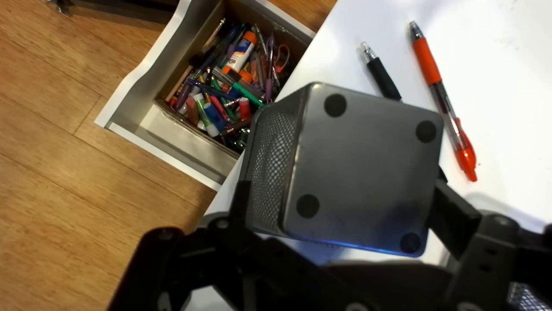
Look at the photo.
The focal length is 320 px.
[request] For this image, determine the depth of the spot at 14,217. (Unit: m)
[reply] 0.92 m.
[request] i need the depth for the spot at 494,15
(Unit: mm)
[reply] 284 mm.
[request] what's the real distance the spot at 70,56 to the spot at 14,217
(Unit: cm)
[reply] 50 cm.
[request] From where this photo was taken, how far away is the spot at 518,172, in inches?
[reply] 11 in.
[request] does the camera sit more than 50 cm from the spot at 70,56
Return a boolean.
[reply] True
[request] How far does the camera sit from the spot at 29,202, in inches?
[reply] 37 in.
